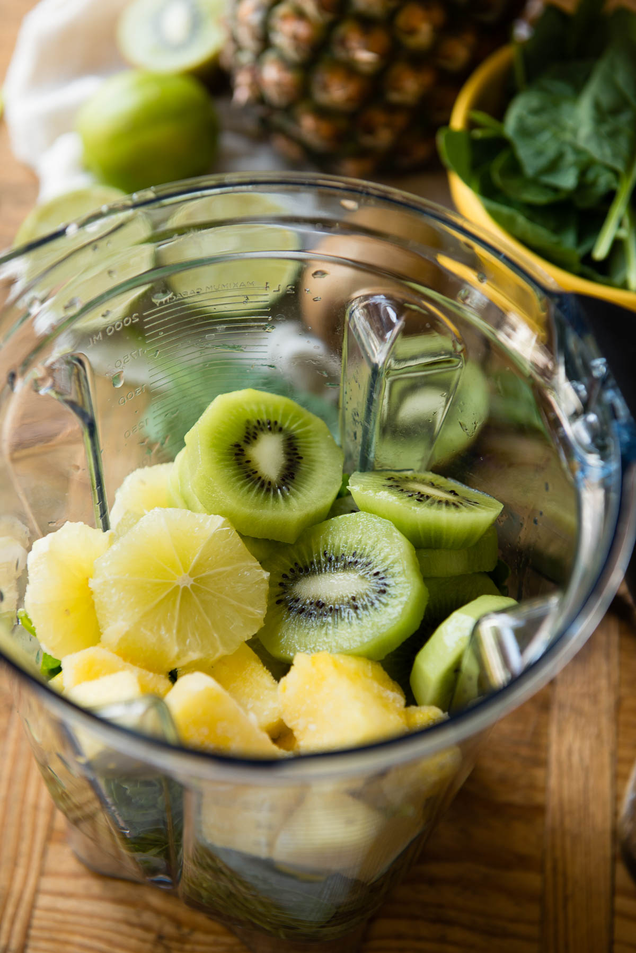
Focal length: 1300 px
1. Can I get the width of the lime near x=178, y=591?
4.5 cm
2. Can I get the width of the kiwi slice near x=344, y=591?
4.0 cm
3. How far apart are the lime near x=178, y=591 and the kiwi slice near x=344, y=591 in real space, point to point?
5.0 cm
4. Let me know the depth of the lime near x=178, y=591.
34.2 cm
